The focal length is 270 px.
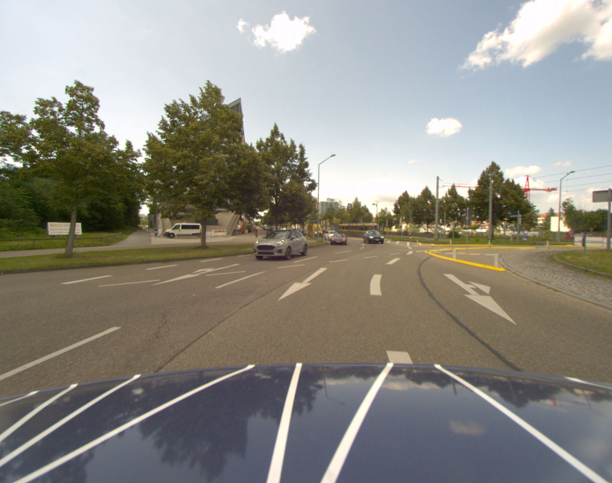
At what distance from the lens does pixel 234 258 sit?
1527 cm

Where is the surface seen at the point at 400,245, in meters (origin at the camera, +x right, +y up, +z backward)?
(9.90, -0.42, -28.64)

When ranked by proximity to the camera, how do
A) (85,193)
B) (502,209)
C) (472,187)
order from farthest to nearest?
(472,187) > (502,209) > (85,193)

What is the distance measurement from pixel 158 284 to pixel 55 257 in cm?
1139

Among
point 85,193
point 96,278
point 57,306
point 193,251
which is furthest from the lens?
point 193,251

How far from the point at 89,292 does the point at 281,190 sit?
20.5m

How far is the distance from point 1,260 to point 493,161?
66.5 m

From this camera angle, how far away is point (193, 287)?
7.69m

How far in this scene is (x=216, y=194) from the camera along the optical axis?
21.4 meters

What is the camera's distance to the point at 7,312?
17.6ft

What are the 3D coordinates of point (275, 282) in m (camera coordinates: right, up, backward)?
(-0.97, -1.28, -8.47)

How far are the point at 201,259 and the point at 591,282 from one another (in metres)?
15.2

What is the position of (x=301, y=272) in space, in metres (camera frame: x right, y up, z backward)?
(-0.20, -1.18, -10.39)

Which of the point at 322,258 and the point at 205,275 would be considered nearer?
the point at 205,275

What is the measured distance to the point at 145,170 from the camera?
17804mm

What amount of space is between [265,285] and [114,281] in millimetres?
4972

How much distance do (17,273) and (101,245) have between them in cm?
1322

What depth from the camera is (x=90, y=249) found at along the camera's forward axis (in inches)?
760

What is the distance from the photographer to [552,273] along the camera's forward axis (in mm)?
9671

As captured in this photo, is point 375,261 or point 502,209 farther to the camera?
point 502,209

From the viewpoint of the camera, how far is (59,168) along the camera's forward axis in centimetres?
1295

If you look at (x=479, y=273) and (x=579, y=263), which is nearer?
(x=479, y=273)

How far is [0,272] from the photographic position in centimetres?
928
